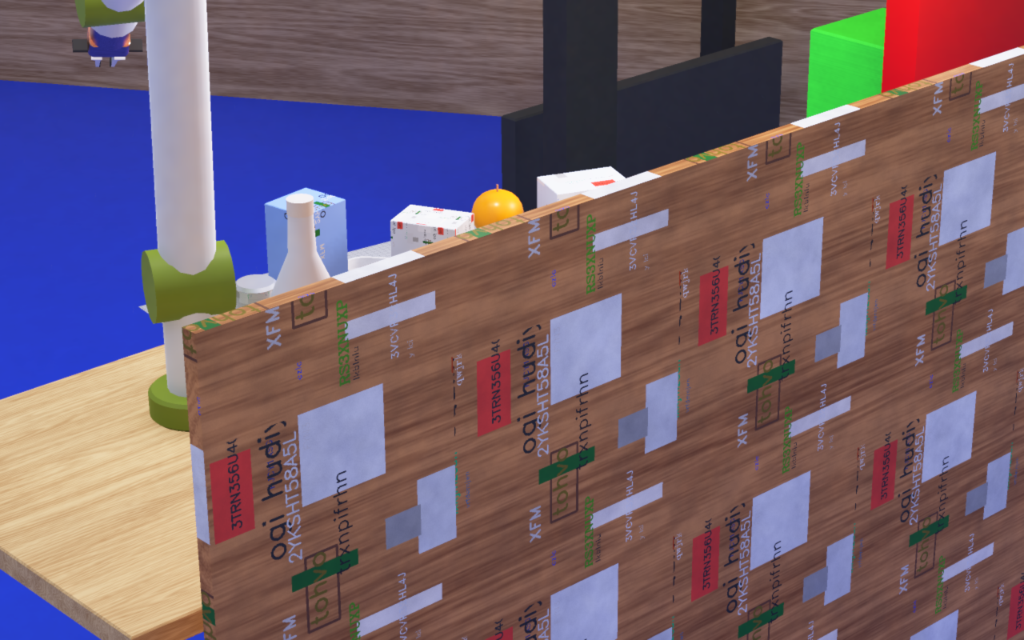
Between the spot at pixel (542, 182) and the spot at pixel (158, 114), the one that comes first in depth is the spot at pixel (158, 114).
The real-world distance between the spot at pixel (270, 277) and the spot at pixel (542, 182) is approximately 2.0 feet.
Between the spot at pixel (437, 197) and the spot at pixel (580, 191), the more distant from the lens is the spot at pixel (437, 197).
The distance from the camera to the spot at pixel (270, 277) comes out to 8.9 feet.
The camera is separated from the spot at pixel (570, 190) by 10.3 feet.
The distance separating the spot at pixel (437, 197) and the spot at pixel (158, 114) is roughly 9.0 feet.
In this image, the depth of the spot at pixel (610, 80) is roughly 14.3 feet.
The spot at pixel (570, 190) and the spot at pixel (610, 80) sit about 4.1 feet from each other.
